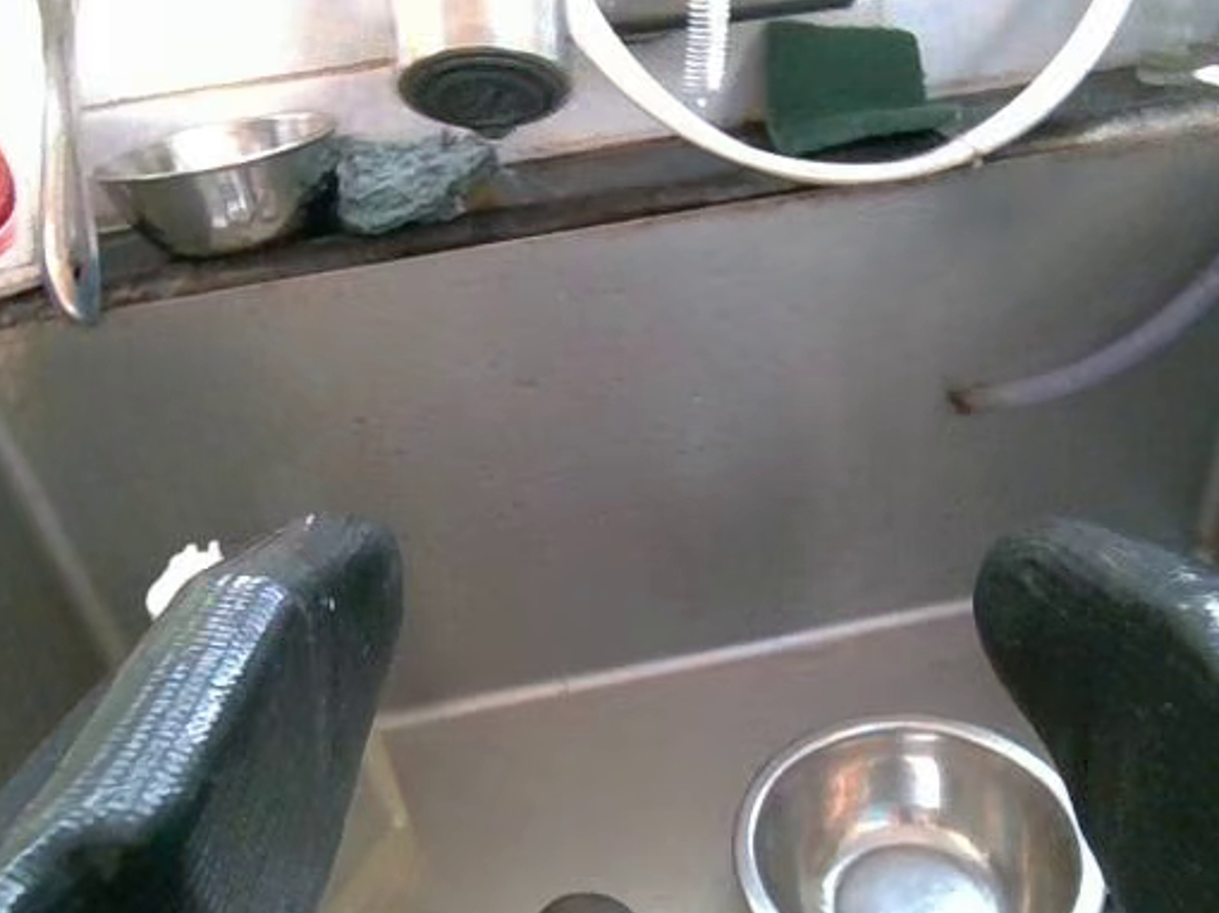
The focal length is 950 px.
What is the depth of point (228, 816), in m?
0.061
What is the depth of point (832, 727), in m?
0.382
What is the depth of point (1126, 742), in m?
0.078
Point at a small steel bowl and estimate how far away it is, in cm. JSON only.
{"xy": [228, 187], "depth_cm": 31.4}
